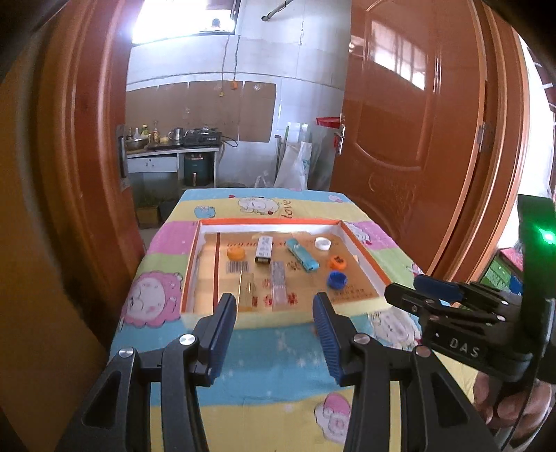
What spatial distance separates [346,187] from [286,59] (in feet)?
5.529

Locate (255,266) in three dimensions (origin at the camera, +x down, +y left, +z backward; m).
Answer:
(0.038, 0.032, -0.337)

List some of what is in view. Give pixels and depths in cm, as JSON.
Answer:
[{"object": "tray", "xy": [361, 258], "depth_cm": 37.1}]

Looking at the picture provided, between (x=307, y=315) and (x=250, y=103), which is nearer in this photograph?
(x=307, y=315)

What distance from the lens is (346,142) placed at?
1037 millimetres

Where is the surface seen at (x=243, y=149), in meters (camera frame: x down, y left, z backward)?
(-0.958, 0.336, -2.028)

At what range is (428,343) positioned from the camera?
94 mm

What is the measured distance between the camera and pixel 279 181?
5.789 feet

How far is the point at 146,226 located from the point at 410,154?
209.6 cm

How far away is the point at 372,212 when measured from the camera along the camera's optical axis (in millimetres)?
900

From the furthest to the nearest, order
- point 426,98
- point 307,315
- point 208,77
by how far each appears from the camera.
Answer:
point 208,77 → point 426,98 → point 307,315

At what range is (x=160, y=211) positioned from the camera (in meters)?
1.806

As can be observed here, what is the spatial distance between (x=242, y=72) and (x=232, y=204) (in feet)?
6.352

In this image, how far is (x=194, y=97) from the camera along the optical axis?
1.661 metres

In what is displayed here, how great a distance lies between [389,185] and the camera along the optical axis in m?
0.769

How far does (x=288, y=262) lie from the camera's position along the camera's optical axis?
0.355m

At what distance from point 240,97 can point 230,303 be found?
2254mm

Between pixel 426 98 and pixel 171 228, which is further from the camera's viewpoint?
pixel 426 98
